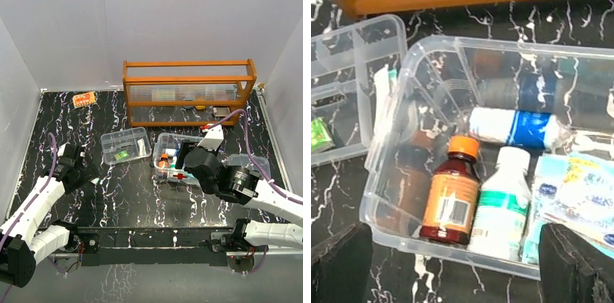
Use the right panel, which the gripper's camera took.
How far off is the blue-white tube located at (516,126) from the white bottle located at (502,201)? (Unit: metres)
0.076 metres
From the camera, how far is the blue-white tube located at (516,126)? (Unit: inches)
15.0 inches
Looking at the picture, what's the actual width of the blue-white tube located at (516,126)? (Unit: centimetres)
3.3 centimetres
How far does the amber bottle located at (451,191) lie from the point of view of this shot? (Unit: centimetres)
36.3 centimetres
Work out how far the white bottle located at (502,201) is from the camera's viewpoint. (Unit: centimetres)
35.0 centimetres
